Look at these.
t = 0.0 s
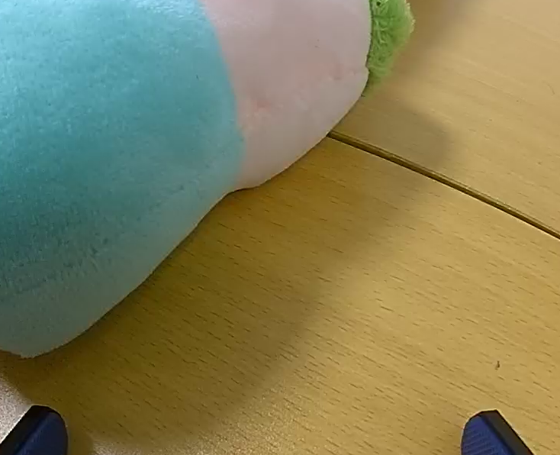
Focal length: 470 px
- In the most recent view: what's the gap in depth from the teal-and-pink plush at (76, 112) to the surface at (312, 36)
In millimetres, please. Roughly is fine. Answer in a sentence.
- The depth of the surface at (312, 36) minus the depth of the teal-and-pink plush at (76, 112) comes out to 44 millimeters.
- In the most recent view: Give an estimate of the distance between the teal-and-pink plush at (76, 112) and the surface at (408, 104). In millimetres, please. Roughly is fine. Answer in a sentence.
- The 3D distance between the teal-and-pink plush at (76, 112) and the surface at (408, 104) comes to 162 millimeters.
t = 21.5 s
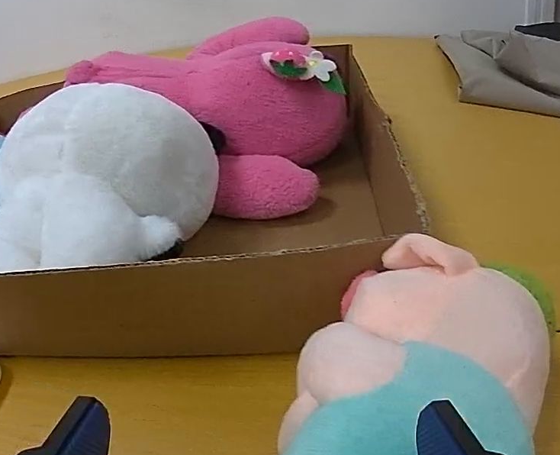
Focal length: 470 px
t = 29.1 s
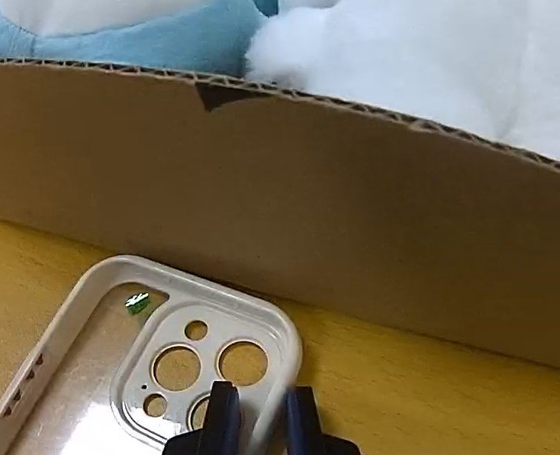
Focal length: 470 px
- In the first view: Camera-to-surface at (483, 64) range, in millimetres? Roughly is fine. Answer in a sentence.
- The camera is separated from the surface at (483, 64) by 244 millimeters.
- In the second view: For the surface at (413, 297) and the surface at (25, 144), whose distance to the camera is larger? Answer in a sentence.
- Between the surface at (413, 297) and the surface at (25, 144), the more distant from the lens is the surface at (25, 144).
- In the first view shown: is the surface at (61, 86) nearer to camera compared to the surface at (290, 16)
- Yes.
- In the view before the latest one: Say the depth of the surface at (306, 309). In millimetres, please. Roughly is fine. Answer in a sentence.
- The estimated depth of the surface at (306, 309) from the camera is 218 millimeters.
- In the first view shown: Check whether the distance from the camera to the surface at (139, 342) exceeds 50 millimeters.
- Yes.
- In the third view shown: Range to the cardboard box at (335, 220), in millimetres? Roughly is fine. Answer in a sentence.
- The depth of the cardboard box at (335, 220) is 104 millimeters.
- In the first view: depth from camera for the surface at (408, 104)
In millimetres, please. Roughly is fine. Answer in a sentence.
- The distance from the camera to the surface at (408, 104) is 206 millimeters.
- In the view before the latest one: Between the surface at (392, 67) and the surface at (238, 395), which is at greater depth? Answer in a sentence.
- Of the two, the surface at (392, 67) and the surface at (238, 395), the farther is the surface at (392, 67).
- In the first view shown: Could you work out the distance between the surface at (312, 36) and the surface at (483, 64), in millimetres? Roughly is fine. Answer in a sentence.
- The distance separating the surface at (312, 36) and the surface at (483, 64) is roughly 165 millimeters.
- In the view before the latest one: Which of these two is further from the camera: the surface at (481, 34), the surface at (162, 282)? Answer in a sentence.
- Seen from the camera, of the surface at (481, 34) and the surface at (162, 282) the further one is the surface at (481, 34).
